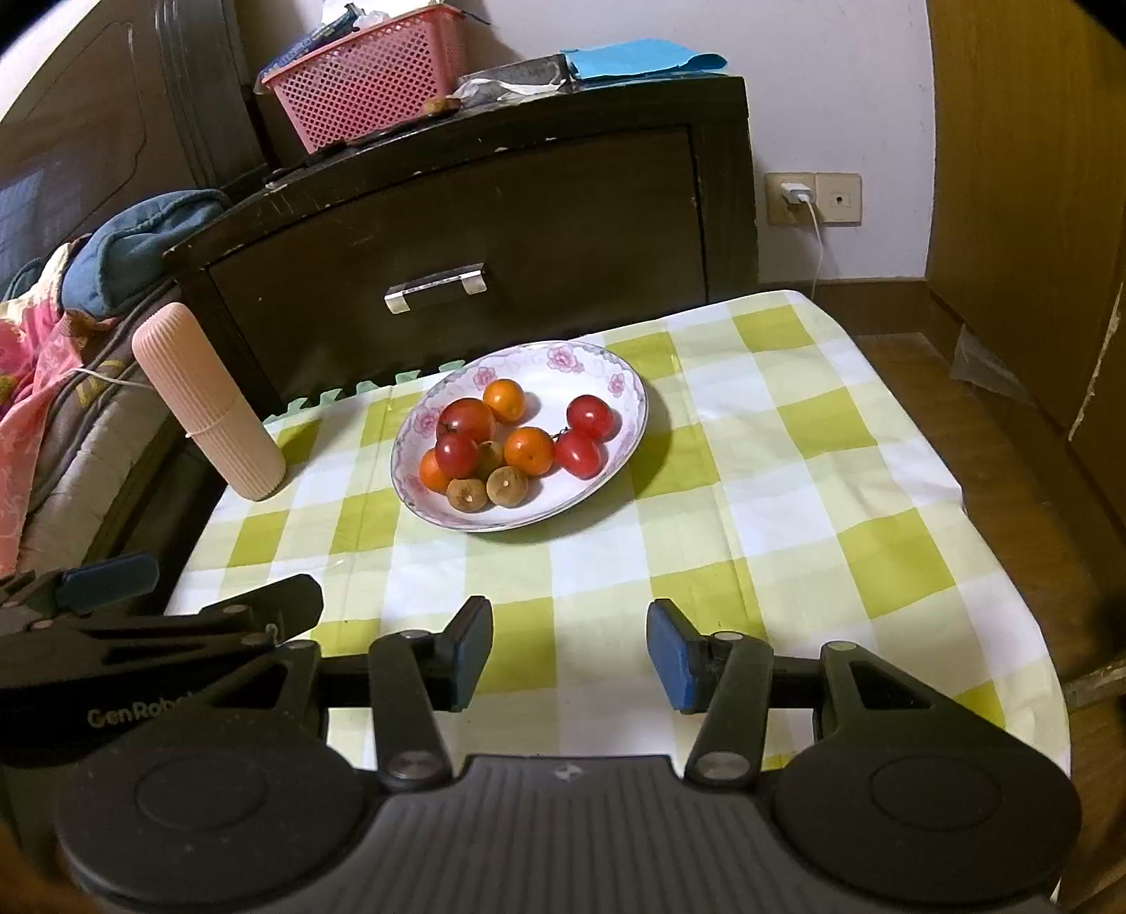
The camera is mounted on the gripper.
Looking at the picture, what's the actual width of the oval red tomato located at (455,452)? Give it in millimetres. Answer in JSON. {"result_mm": 28}
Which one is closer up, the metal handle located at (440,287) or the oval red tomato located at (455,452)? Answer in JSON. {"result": "oval red tomato"}
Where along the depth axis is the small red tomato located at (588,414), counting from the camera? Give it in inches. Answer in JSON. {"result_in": 13.4}
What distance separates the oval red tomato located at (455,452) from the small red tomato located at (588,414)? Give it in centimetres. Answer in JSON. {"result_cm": 9.0}
